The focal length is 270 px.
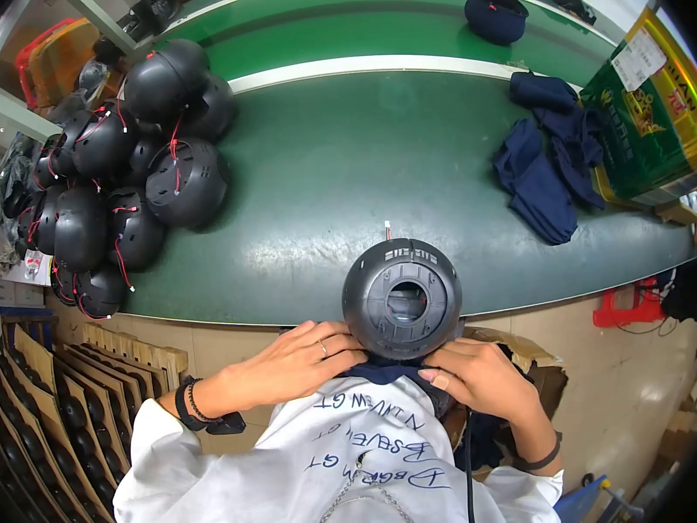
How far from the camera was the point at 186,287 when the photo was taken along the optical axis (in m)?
0.369

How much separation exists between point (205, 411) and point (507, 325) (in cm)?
118.6

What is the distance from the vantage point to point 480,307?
13.12 inches

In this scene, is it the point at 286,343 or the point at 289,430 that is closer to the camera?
the point at 286,343

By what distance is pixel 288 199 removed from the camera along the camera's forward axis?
1.188ft

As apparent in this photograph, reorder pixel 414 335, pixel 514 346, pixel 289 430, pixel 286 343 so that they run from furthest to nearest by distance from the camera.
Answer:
pixel 514 346 → pixel 289 430 → pixel 286 343 → pixel 414 335

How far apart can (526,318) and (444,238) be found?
0.995 metres

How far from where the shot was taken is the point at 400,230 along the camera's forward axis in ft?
1.132

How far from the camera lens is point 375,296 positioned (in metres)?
0.257

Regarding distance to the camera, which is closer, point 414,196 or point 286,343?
point 286,343

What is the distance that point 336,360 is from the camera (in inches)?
10.65

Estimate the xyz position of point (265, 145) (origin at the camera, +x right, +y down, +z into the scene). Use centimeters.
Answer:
(-12.5, -17.5, 36.5)

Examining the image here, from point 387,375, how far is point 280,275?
0.627 ft

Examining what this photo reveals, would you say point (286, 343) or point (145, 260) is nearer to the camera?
point (286, 343)

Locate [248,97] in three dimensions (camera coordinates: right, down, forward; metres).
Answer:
(-0.166, -0.275, 0.366)

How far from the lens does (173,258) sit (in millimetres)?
372

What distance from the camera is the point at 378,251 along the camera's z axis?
10.74 inches

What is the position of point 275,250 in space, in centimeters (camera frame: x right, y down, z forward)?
(-10.0, -1.4, 35.8)

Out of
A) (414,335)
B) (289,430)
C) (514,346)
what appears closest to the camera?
(414,335)

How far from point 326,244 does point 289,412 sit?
10.60 inches

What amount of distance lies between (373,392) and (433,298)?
231mm

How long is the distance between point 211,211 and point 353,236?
0.701 feet

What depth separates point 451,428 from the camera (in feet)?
1.844
